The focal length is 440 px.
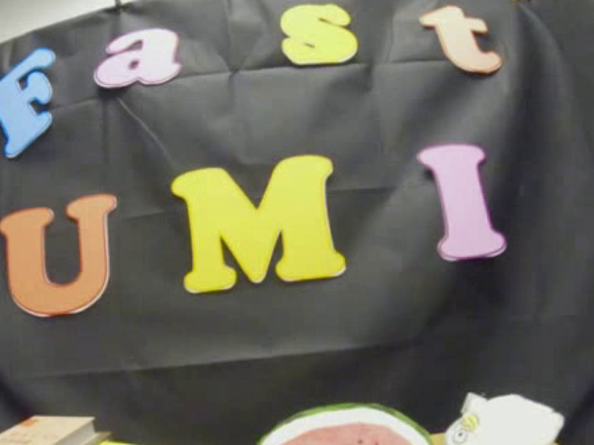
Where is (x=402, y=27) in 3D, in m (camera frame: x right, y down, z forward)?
(0.286, -0.652, 1.083)

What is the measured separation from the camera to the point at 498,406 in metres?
0.588

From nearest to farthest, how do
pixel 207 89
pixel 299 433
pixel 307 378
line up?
pixel 299 433, pixel 307 378, pixel 207 89

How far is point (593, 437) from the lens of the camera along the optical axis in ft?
2.564

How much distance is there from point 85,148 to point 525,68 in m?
1.174

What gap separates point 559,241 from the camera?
0.912 metres

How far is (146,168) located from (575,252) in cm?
104.0

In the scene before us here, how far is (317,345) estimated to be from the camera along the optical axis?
35.02 inches

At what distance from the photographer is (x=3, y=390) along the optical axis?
2.800 ft

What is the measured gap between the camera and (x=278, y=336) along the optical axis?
90.0 cm

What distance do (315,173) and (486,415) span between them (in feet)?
2.179

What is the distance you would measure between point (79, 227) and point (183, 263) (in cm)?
29.5

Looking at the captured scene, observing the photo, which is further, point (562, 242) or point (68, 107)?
point (68, 107)

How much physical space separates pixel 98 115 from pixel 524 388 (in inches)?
51.53

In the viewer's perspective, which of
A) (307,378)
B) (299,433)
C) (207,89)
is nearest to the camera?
(299,433)

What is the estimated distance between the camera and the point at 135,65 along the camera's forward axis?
1.059 meters

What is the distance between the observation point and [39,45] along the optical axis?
1105 millimetres

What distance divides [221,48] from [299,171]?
469 millimetres

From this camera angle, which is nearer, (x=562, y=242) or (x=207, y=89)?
(x=562, y=242)

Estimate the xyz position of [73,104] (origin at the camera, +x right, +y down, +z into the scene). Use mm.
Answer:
(-586, -411, 1045)

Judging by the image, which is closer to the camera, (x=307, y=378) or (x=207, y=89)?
(x=307, y=378)

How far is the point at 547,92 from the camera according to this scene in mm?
1007

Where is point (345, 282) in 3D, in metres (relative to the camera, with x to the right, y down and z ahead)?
(0.104, 0.144, 0.924)
